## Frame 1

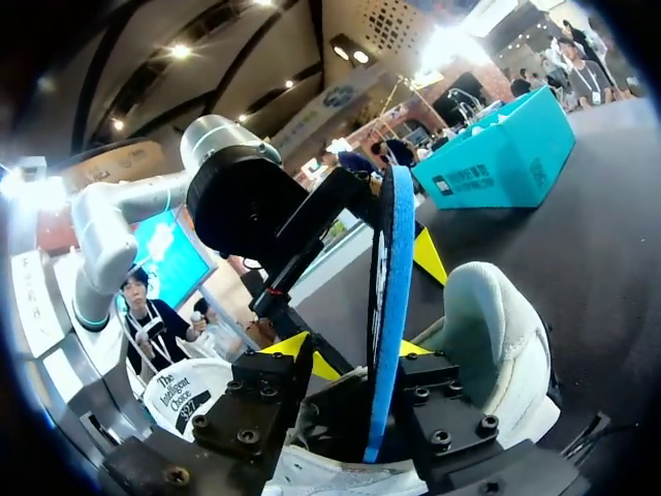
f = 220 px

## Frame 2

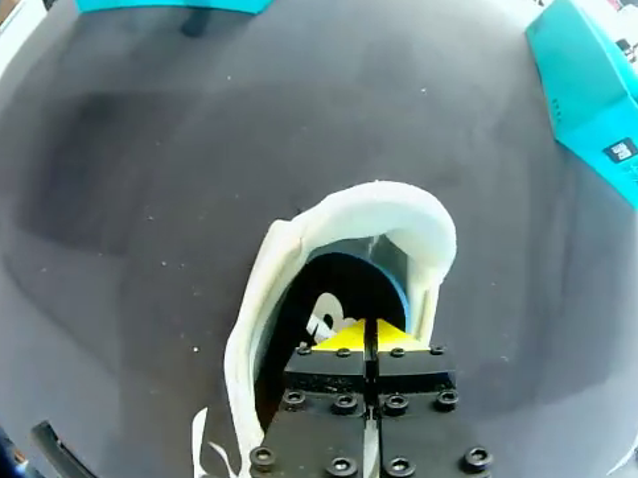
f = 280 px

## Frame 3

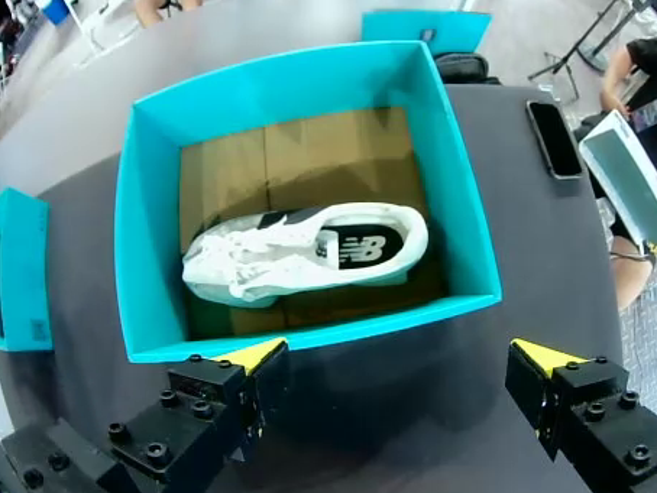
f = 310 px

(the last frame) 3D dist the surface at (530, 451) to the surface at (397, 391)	10.0 inches
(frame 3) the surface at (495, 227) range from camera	15.0 inches
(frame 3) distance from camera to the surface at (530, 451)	12.4 inches
